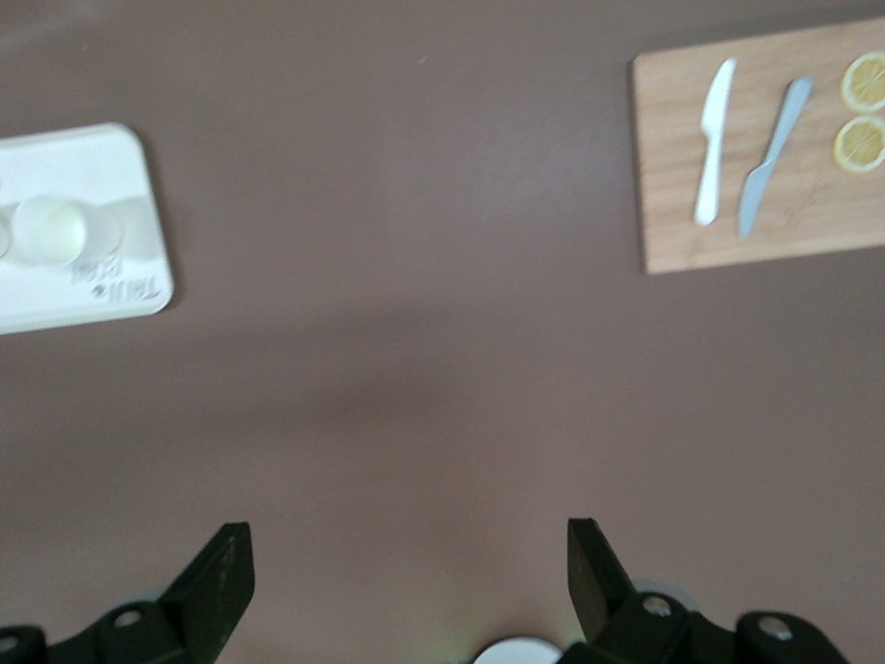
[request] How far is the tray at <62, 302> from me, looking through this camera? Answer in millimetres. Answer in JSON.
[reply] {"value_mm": 656}
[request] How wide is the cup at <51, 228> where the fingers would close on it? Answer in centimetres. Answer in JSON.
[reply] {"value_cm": 8}
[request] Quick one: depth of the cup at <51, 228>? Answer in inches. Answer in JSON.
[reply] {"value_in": 23}
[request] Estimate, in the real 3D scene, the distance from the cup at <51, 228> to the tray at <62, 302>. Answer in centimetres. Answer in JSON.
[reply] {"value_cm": 12}
